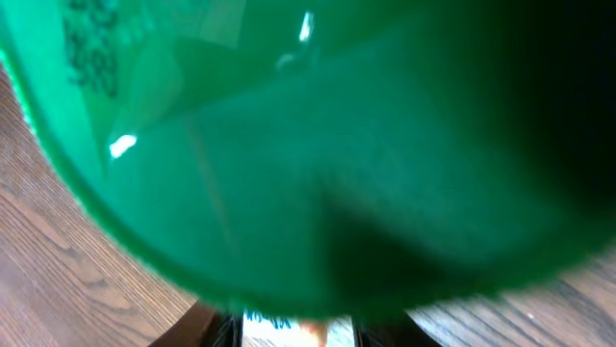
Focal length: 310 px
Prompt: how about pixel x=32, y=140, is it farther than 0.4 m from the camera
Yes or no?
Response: No.

